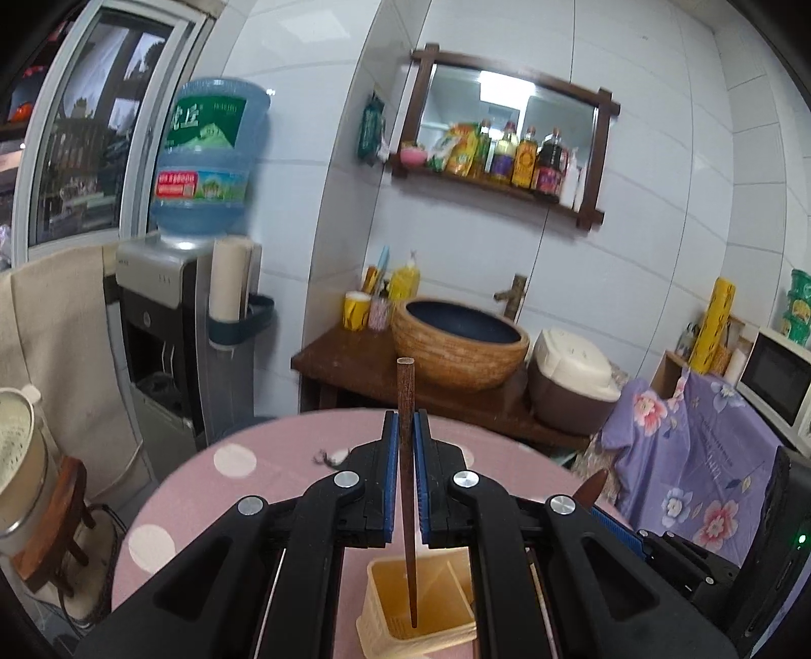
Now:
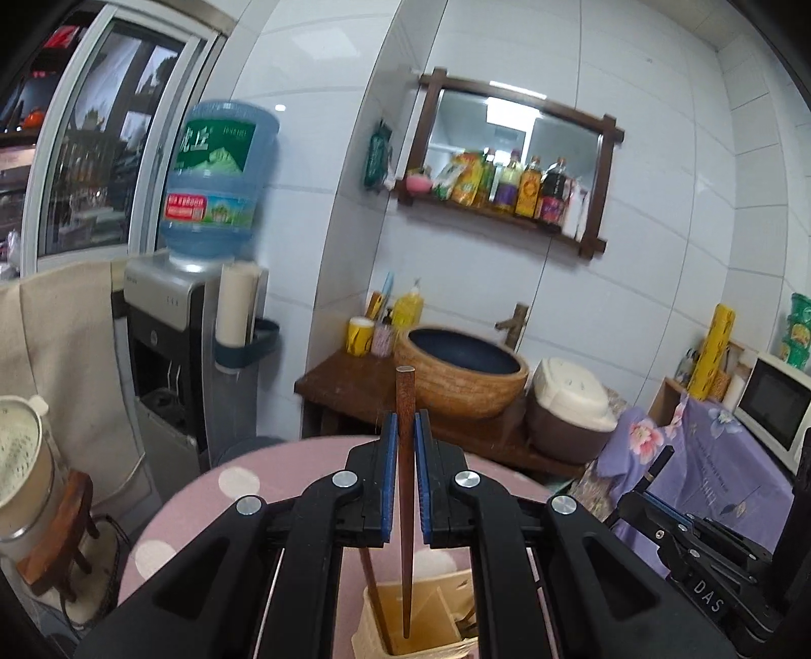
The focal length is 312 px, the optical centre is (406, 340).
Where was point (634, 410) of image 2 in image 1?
[636, 382]
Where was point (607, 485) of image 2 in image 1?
[612, 457]
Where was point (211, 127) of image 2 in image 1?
[201, 104]
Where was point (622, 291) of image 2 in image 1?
[621, 263]
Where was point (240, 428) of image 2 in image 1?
[236, 408]
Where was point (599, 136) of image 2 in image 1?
[595, 109]
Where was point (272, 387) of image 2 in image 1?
[269, 364]
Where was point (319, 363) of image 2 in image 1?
[315, 338]
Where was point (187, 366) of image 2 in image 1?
[181, 345]
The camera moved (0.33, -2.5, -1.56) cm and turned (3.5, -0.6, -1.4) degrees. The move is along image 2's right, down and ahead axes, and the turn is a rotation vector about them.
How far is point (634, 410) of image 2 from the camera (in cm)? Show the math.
In image 1: (636, 382)
Lens distortion: too large to triangulate
Depth ~ 70.3 cm
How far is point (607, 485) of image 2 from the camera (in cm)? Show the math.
In image 1: (612, 457)
Lens distortion: too large to triangulate
Depth ~ 62.7 cm
